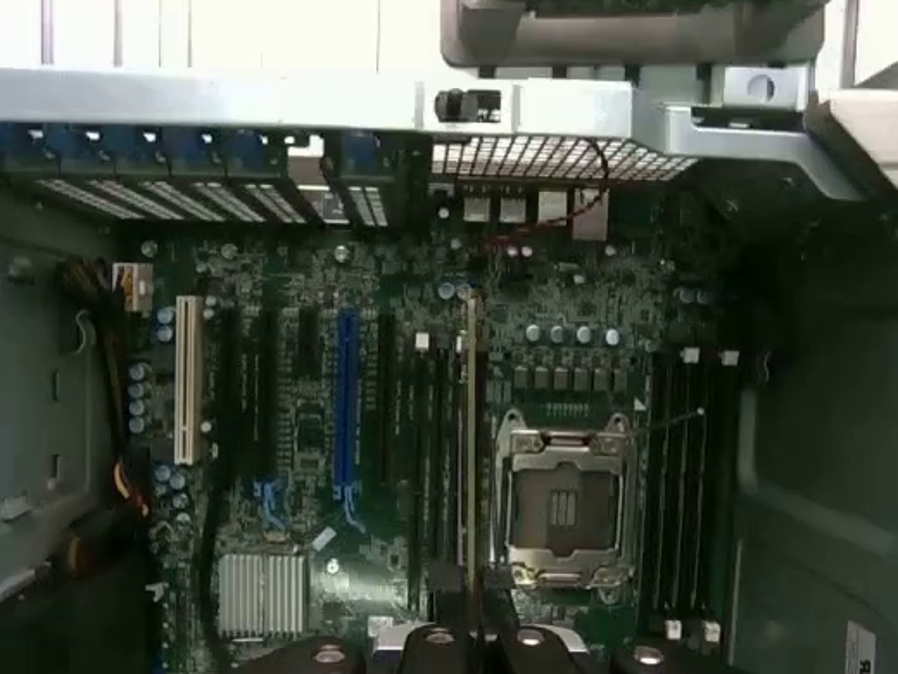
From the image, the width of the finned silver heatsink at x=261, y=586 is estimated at 5 centimetres.
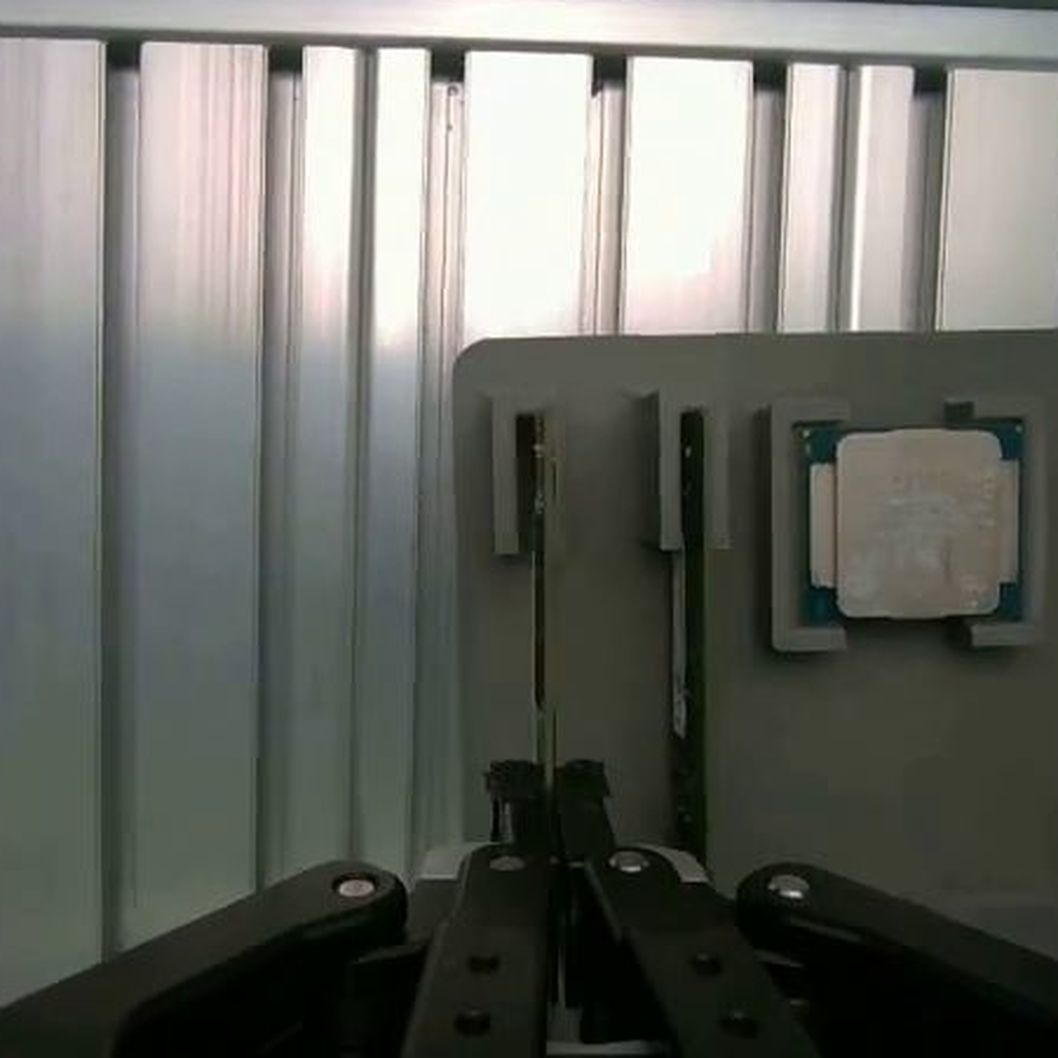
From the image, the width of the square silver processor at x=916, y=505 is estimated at 5 centimetres.
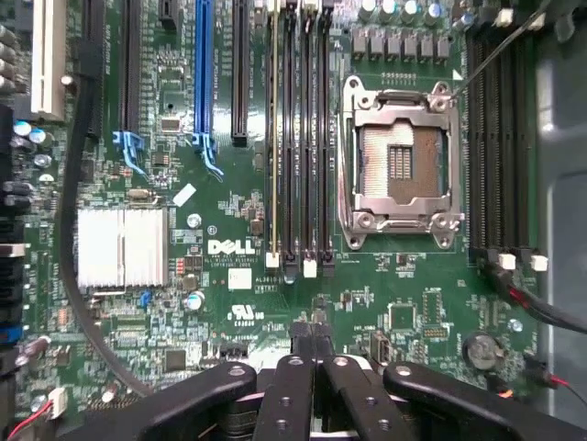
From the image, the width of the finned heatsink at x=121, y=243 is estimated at 5 centimetres.
